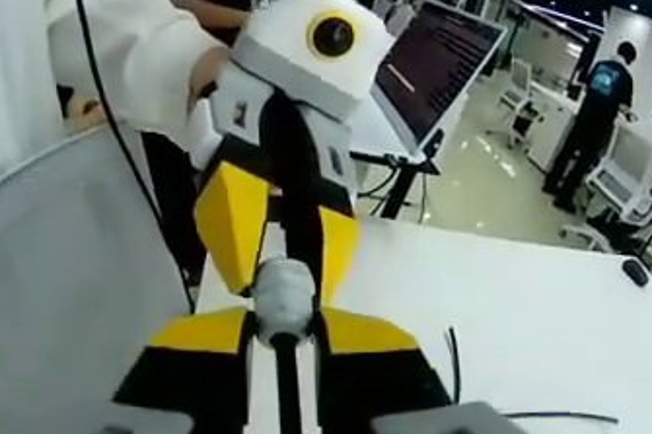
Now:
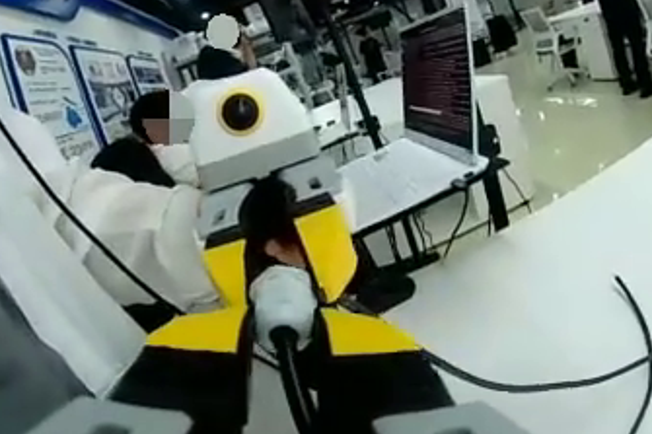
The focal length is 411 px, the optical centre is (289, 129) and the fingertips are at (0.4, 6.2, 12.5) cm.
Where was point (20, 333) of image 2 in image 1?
out of view
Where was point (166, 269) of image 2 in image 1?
[126, 82]
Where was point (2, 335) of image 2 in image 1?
out of view
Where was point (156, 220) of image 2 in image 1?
[144, 30]
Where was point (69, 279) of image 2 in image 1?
[26, 36]
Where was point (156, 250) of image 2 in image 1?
[128, 57]
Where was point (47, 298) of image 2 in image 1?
out of view
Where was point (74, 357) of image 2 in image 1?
out of view
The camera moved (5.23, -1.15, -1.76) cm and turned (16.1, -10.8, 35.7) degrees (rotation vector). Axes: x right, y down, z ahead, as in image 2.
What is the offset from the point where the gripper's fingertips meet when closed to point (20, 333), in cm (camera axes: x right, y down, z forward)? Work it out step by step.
In image 1: out of view, so can't triangulate
Estimated depth ≈ 19.7 cm
Right of the camera ≈ -17.3 cm
Down from the camera ≈ 13.1 cm
Offset = (right, down, depth) − fingertips = (-17.3, 13.1, 19.7) − (0.4, 6.2, 12.5) = (-17.7, 6.9, 7.2) cm
Would the fingertips close on that exact spot? no
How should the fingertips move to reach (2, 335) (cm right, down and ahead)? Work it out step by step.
In image 1: out of view, so can't triangulate
Estimated depth ≈ 18.1 cm
Right of the camera ≈ -17.5 cm
Down from the camera ≈ 12.6 cm
Offset = (right, down, depth) − fingertips = (-17.5, 12.6, 18.1) − (0.4, 6.2, 12.5) = (-17.9, 6.4, 5.6) cm
Would the fingertips close on that exact spot? no
